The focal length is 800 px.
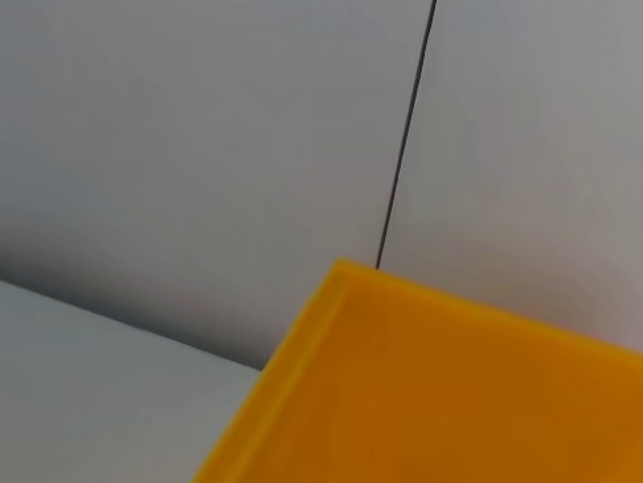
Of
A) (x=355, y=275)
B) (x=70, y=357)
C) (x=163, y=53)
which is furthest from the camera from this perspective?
(x=70, y=357)

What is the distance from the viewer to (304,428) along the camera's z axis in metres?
0.295

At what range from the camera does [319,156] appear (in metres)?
0.383

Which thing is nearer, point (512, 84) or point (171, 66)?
point (512, 84)

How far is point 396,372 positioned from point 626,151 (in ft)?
0.437

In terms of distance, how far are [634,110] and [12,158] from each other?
0.321 metres

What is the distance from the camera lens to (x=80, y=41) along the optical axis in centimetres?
39.5

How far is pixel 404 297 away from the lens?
11.96 inches

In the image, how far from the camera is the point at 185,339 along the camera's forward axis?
47.2 centimetres

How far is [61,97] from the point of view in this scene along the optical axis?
41.5cm

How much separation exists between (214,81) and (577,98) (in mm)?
165

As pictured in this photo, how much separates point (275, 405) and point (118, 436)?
0.163m

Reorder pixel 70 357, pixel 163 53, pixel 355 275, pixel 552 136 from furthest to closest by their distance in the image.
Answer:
pixel 70 357, pixel 163 53, pixel 552 136, pixel 355 275

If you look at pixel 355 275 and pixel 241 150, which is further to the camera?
pixel 241 150

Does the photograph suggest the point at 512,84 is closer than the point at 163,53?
Yes

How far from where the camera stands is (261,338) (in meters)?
0.453

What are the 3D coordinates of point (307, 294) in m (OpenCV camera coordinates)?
(-0.007, 0.028, 0.429)

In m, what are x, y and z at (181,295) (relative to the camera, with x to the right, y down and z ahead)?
(-0.079, 0.031, 0.457)

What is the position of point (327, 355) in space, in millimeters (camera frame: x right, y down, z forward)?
(2, 42, 296)

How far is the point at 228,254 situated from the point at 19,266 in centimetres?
14.4

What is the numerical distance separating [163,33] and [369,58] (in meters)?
0.101

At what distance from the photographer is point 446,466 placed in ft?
1.120

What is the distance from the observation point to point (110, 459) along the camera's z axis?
14.77 inches
